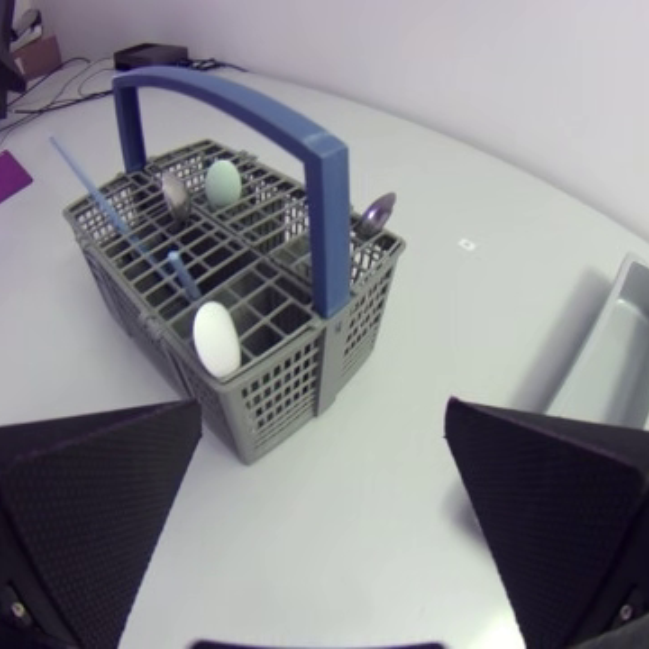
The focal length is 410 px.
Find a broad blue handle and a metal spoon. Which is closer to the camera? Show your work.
Broad blue handle: pixel (282, 125), depth ≈ 15.5 cm
Metal spoon: pixel (377, 213), depth ≈ 24.0 cm
Compare the depths: 15.5 < 24.0
Closer: broad blue handle
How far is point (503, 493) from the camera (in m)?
0.073
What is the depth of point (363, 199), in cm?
49.6
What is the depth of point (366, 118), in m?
0.676
